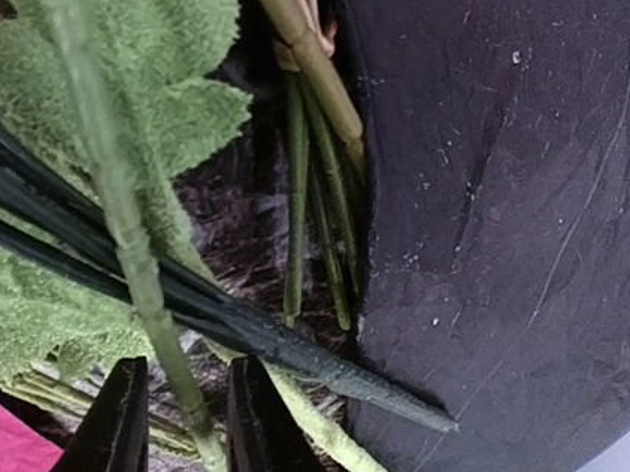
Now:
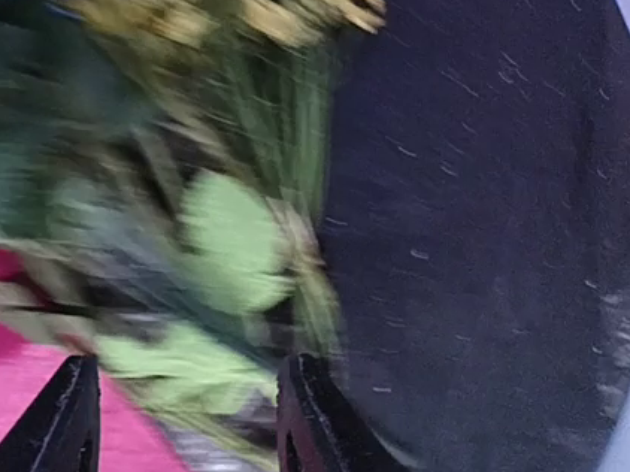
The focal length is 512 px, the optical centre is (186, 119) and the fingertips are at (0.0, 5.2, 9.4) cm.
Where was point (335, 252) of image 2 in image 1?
[376, 31]
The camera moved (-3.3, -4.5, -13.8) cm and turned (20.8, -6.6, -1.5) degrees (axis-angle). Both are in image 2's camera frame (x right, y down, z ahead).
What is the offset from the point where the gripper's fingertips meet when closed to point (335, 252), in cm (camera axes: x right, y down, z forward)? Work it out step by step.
In image 1: (376, 31)
Lens distortion: too large to triangulate
Depth: about 23.5 cm
Right of the camera: about 7.2 cm
Down from the camera: about 6.5 cm
From the fingertips = (right, down, depth) - fingertips = (7.2, 6.5, 23.5) - (0.0, 5.2, 9.4) = (7.2, 1.3, 14.1) cm
Between the fingers? no
